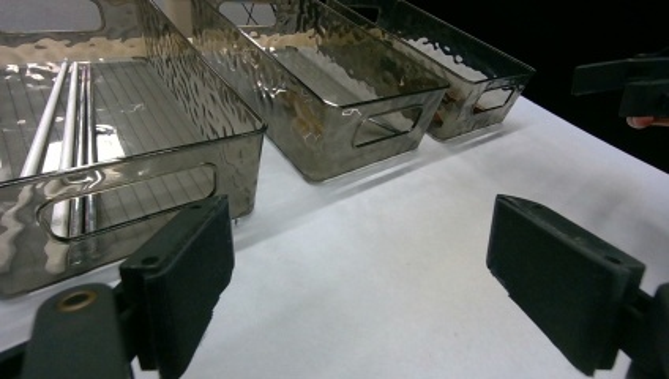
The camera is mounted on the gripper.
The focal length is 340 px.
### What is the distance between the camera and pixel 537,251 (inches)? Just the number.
3.1

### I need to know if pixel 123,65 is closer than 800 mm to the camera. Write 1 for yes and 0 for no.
1

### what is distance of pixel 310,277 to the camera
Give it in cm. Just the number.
22.7

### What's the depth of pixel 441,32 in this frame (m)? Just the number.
0.519

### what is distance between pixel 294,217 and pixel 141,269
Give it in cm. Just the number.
20.0

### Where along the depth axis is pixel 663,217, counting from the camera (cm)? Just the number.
39.3

